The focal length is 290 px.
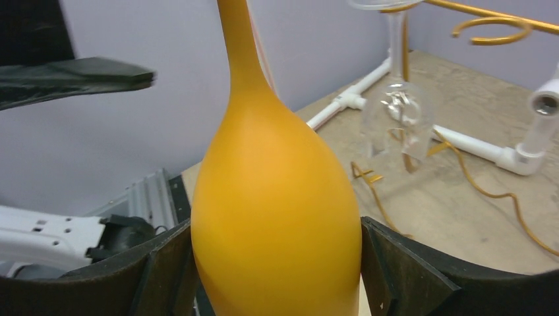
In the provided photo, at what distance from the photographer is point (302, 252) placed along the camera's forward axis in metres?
0.093

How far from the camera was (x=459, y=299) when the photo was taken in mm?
61

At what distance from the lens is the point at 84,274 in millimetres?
66

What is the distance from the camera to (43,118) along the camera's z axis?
521 millimetres

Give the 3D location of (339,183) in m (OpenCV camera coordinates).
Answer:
(0.020, 0.008, 0.104)

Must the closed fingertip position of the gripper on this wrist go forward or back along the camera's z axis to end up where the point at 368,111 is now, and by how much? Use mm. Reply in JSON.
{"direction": "forward", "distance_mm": 140}

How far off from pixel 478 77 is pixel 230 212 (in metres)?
0.731

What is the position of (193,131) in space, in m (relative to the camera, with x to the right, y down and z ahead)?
(-0.213, -0.070, 0.666)

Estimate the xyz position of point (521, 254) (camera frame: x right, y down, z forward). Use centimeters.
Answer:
(30.6, 12.0, 36.6)

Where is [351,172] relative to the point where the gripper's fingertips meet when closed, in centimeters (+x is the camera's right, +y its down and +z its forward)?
(12.7, -0.7, 39.0)

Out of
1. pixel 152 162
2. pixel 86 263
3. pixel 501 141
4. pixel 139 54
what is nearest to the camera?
pixel 86 263

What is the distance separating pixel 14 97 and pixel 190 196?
49.7cm

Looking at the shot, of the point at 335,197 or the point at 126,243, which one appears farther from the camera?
the point at 126,243

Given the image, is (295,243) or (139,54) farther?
(139,54)

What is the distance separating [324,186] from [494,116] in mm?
597

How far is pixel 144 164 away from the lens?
65.8 centimetres

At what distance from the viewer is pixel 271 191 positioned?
90 mm

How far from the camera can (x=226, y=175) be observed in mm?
94

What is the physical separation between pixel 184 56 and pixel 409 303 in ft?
1.964

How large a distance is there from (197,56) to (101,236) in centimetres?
38.3

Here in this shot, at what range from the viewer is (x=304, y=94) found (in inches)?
28.97

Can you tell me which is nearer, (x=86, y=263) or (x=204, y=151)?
(x=86, y=263)

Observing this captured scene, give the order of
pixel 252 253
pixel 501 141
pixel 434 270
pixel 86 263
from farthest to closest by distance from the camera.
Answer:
1. pixel 501 141
2. pixel 86 263
3. pixel 252 253
4. pixel 434 270

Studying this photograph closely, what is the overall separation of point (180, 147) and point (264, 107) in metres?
0.627

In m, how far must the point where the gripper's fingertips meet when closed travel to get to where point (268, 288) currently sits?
0.057

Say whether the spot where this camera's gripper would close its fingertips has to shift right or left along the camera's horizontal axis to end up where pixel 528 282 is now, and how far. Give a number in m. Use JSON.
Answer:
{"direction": "right", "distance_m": 0.040}

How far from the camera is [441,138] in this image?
1.686ft
